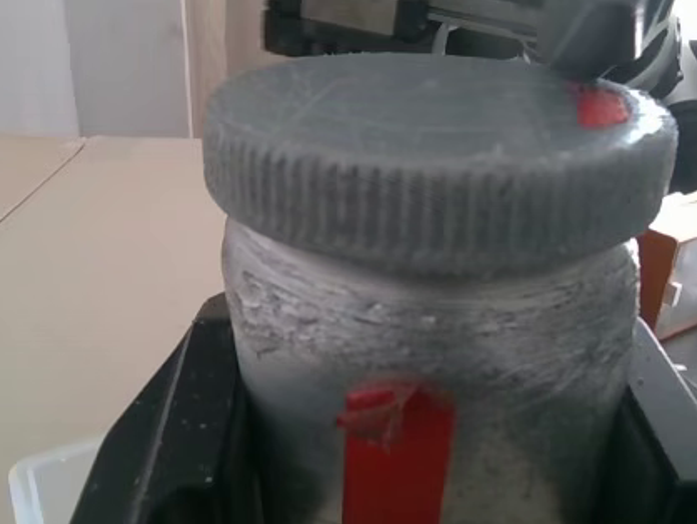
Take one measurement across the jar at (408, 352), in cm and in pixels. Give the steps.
Physical span ~ 3.9 cm
Edges: (237, 352), (629, 352)
Span in pixels = 629 - 237 = 392 px
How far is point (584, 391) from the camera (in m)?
0.062
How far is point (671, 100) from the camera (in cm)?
30.7
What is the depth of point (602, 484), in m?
0.070
